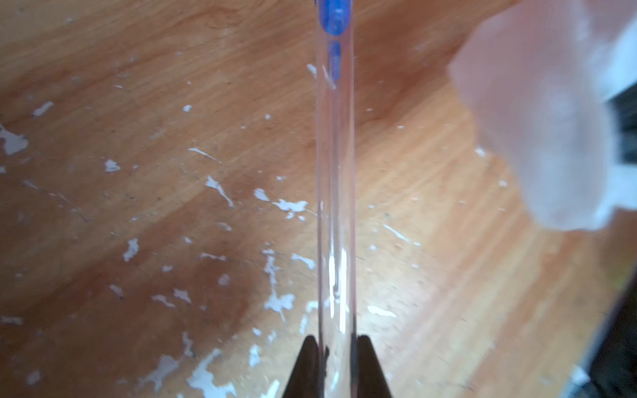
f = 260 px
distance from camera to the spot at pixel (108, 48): 6.4 inches
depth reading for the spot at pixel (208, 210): 6.3 inches
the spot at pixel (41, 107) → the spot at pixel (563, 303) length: 15.0 inches
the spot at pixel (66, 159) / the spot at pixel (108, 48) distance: 2.5 inches
